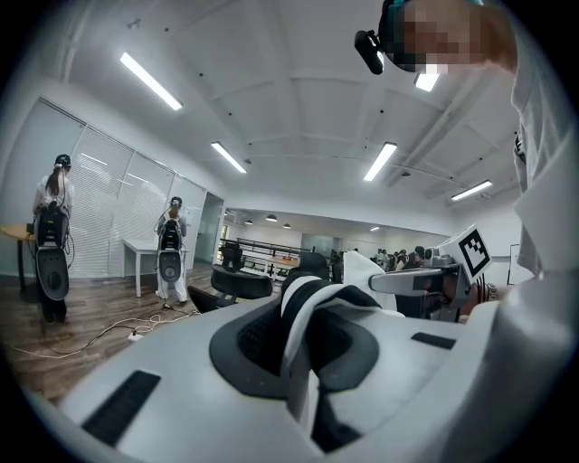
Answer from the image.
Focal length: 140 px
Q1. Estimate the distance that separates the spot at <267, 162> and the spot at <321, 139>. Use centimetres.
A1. 200.9

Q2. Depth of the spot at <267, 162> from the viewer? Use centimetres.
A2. 429.1

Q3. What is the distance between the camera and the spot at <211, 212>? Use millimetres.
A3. 4516

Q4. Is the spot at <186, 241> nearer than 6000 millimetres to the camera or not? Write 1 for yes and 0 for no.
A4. 1

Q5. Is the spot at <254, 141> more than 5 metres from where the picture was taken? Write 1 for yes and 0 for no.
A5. 0

